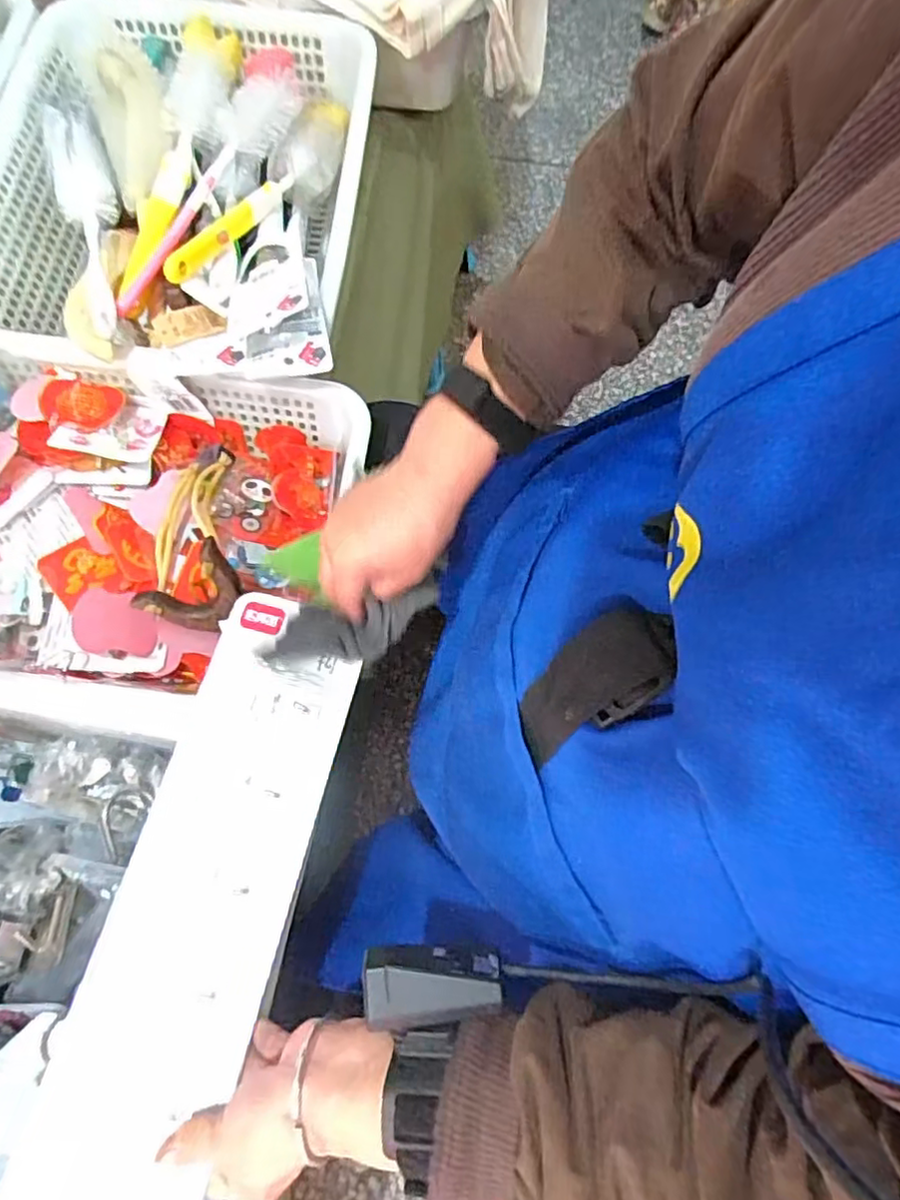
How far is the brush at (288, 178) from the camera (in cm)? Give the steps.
Edges: (343, 105), (180, 285)
Actual span parallel to the image plane ≈ 23.6 cm
Apparent span = √((343 − 180)² + (285 − 105)²) = 243 px
Focal length ≈ 650 px
Distance from the camera = focal length × actual span / apparent span = 650 × 23.6 / 243 = 63.1 cm
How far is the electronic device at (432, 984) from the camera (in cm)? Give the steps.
Edges: (362, 991), (502, 983)
Actual span parallel to the image plane ≈ 7.0 cm
Apparent span = √((502 − 362)² + (991 − 983)²) = 140 px
Distance from the camera = focal length × actual span / apparent span = 650 × 7.0 / 140 = 32.5 cm
